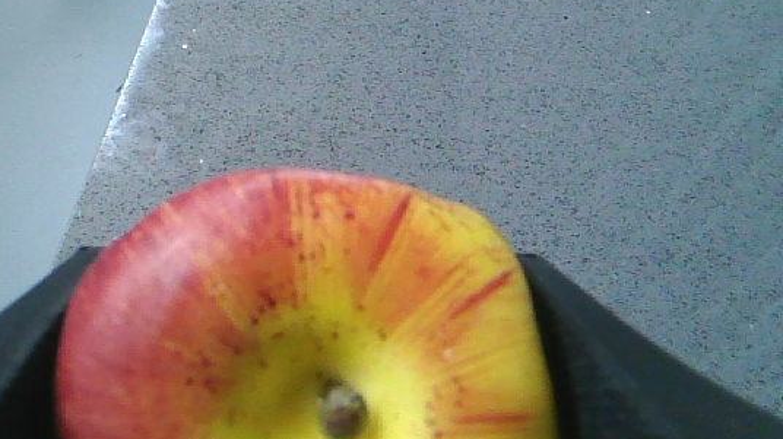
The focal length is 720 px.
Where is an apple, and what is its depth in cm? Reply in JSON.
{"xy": [297, 331], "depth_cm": 8.9}
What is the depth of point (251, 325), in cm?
8.7
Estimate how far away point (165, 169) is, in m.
0.54
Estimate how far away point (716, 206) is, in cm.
53.7
